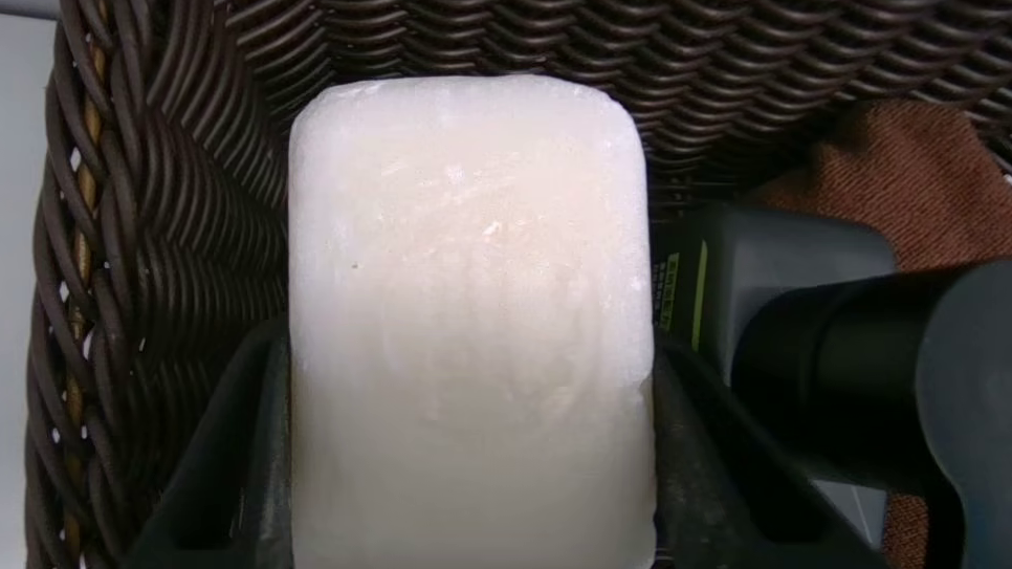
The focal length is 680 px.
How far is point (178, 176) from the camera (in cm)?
13.8
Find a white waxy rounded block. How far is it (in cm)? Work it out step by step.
Position in the image: (467, 330)
Opposite edges: (289, 342), (651, 335)
Size in the image = sqrt((651 - 289)**2 + (342 - 335)**2) = 362 px
Physical size ~ 6.2 cm
Depth = focal length * physical size / size in the image = 680 * 6.2 / 362 = 11.6 cm
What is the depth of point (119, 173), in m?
0.120
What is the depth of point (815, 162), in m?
0.181
